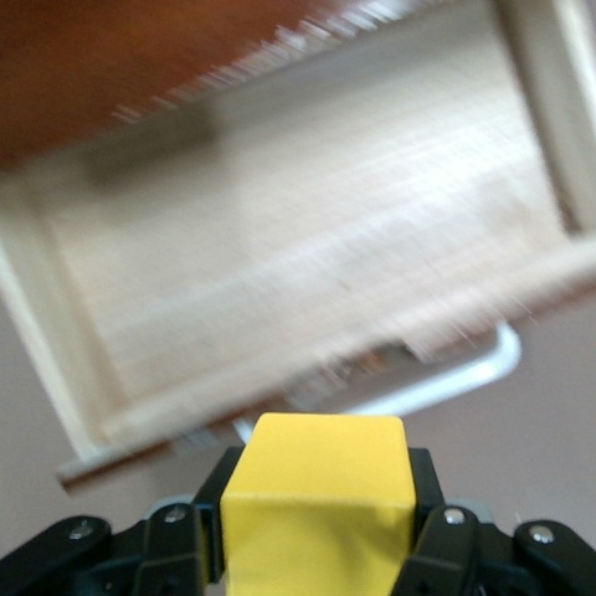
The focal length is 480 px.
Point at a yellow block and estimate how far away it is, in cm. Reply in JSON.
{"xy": [318, 499], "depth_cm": 12.5}
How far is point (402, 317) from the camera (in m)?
0.257
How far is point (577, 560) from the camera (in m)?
0.098
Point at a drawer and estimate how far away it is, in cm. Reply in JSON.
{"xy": [415, 186], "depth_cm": 28.8}
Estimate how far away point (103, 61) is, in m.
0.197
